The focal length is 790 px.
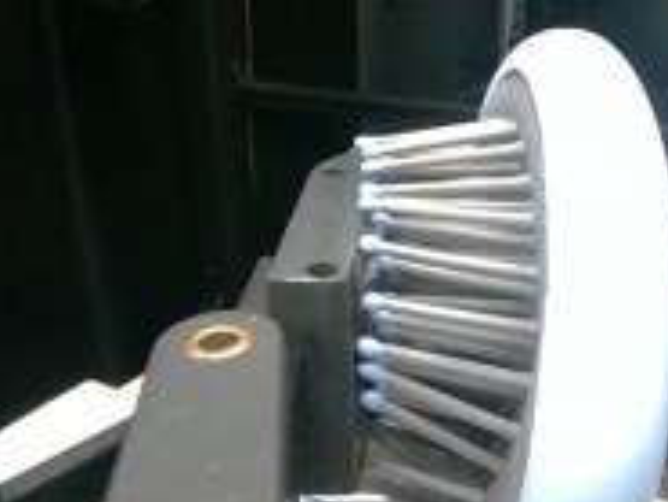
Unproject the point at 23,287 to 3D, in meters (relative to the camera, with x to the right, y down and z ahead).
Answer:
(-0.508, 0.057, 1.392)

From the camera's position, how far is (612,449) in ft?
0.23

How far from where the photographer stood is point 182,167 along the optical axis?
1.60 m

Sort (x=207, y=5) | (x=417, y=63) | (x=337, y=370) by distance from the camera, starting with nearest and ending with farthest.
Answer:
(x=337, y=370) < (x=207, y=5) < (x=417, y=63)

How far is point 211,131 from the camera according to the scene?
1.53 metres

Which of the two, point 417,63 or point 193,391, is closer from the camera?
point 193,391

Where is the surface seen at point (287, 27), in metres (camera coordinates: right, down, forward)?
(-0.084, -0.419, 1.468)

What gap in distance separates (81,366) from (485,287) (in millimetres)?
1511

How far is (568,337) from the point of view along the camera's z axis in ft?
0.23

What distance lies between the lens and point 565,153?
0.260 feet

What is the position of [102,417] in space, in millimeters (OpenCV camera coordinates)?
(-166, 121, 614)

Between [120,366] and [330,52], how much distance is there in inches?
28.33

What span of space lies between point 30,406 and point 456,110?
2.927ft

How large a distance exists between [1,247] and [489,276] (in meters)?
1.37

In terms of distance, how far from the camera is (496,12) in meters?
1.94

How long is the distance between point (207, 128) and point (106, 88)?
19.6 cm

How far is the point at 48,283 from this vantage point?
1.43 metres

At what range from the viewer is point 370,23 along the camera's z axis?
142.9cm

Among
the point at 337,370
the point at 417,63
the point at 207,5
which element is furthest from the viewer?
the point at 417,63

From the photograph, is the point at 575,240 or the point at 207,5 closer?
the point at 575,240

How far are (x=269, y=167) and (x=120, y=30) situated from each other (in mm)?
374

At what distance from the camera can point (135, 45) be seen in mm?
1454

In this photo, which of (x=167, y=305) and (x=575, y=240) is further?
(x=167, y=305)
